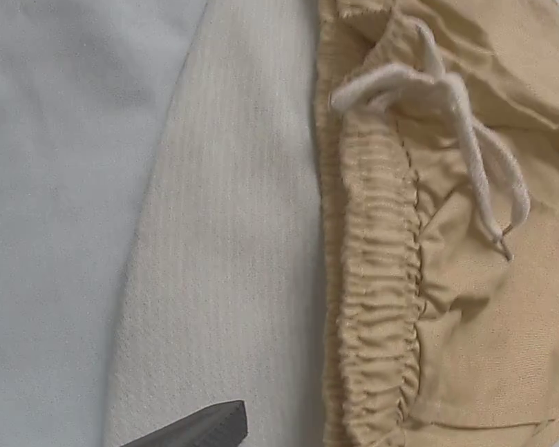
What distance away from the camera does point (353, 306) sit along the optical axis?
105 millimetres

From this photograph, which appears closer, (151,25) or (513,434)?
(151,25)

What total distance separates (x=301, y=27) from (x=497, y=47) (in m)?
0.12

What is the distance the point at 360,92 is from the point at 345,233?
0.06 metres

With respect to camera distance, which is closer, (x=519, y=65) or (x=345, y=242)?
(x=345, y=242)

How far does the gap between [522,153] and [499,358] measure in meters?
0.14

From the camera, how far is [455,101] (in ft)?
0.41

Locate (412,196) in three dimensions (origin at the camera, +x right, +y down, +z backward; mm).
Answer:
(49, -10, -128)

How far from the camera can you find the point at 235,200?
12.3cm

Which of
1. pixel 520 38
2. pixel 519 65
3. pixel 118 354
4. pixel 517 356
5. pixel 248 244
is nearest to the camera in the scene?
pixel 118 354

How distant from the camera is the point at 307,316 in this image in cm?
12.1

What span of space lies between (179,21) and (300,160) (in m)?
0.07

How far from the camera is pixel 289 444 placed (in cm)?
10.6

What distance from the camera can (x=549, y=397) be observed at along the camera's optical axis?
0.516ft

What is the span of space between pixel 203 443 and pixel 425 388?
0.244ft

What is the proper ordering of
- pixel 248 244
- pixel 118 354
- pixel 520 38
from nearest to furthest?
pixel 118 354 → pixel 248 244 → pixel 520 38

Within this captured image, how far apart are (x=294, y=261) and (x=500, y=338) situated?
111 millimetres

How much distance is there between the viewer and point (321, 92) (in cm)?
14.5

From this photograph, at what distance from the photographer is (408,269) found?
117 millimetres

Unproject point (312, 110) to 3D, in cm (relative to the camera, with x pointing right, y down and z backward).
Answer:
(1.2, -4.6, -14.3)

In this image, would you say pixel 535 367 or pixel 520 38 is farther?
pixel 520 38

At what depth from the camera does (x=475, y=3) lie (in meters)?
0.16

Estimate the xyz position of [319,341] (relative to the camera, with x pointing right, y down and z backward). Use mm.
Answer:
(12, 41, -121)
